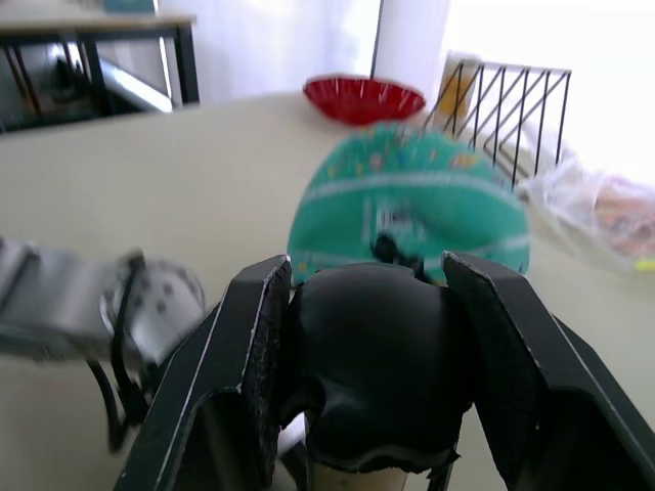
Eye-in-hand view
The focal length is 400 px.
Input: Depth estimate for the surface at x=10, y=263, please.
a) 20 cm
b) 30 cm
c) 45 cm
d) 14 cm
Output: a
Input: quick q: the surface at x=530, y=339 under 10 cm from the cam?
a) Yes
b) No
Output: a
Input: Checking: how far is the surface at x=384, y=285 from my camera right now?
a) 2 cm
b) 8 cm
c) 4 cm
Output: b
